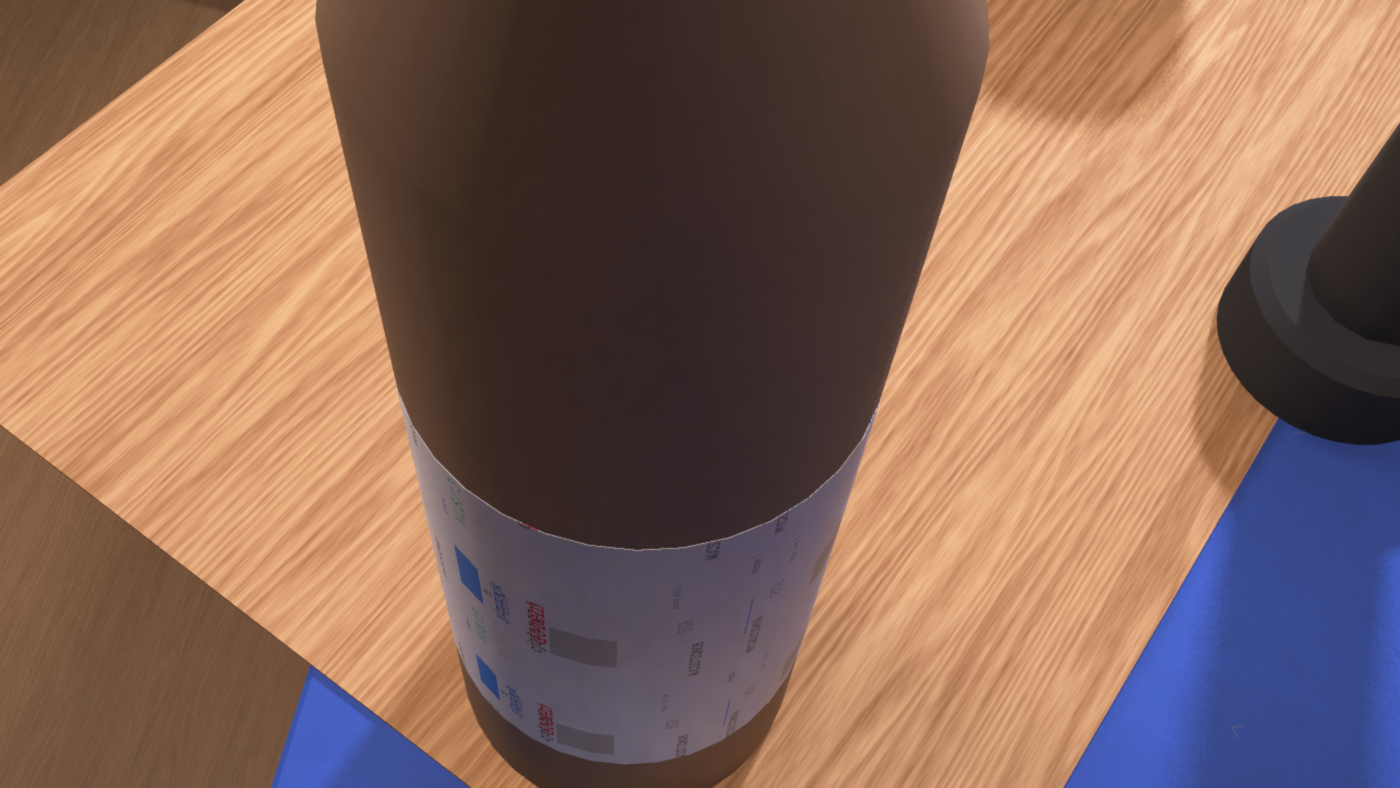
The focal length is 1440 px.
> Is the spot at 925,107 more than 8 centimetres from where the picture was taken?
yes
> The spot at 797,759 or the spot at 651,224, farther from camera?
the spot at 797,759
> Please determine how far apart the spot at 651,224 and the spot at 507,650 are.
around 14.9 centimetres
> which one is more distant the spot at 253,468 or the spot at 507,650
the spot at 253,468
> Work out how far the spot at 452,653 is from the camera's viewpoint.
around 38.3 centimetres
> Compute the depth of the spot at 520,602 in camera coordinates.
around 26.3 centimetres
